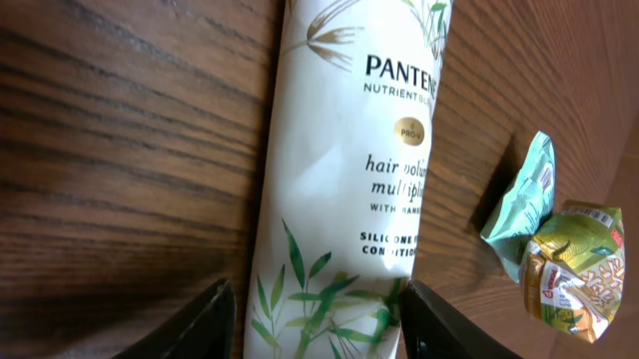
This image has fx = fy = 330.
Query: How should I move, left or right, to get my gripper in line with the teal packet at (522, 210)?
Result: Easy: right.
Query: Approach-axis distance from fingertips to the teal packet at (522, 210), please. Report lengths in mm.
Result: Around 124 mm to go.
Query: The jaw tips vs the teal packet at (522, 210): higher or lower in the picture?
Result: The jaw tips are lower in the picture.
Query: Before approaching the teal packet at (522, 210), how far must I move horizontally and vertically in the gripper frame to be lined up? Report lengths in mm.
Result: Go 143 mm right and 43 mm down.
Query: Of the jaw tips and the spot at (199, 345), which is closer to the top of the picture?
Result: The jaw tips are closer to the top edge than the spot at (199, 345).
